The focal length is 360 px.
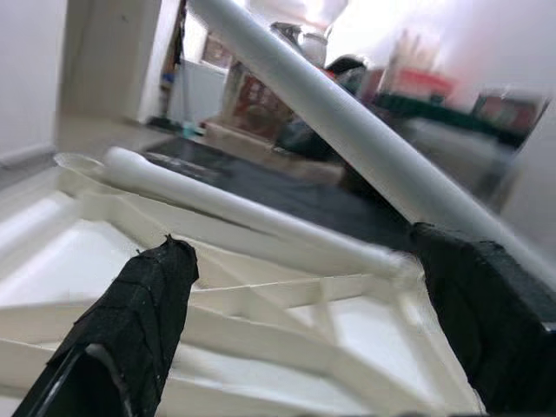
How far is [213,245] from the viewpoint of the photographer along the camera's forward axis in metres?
0.412

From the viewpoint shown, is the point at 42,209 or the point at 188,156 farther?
the point at 188,156

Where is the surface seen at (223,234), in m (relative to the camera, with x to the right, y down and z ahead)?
(-0.066, 0.032, 0.416)

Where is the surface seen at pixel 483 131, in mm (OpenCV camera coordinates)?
(494, -184, 856)

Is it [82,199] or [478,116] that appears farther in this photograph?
[478,116]

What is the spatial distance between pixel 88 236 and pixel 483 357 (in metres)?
0.374

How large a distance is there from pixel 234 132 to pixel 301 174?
249 millimetres

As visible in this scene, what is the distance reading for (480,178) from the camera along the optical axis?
33.27 inches

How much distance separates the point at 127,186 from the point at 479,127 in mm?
813

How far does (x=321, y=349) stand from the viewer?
0.284 metres

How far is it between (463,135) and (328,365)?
74.1 centimetres

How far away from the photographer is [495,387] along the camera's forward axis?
6.8cm

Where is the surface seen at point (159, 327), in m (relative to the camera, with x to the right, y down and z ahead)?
(-0.026, 0.026, 0.076)

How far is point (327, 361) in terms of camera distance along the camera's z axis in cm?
28.3

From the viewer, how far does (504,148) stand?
853 millimetres

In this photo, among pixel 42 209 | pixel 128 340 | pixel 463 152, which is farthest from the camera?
pixel 463 152

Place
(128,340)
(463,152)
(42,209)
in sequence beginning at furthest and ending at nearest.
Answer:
(463,152) → (42,209) → (128,340)

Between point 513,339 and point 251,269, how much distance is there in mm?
334

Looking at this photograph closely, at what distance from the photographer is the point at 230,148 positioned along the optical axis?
3.663 feet

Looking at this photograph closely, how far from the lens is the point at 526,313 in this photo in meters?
0.062

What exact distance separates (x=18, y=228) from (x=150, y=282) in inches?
12.56

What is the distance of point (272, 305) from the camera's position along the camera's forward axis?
0.312 metres

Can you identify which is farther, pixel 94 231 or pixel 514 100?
pixel 514 100
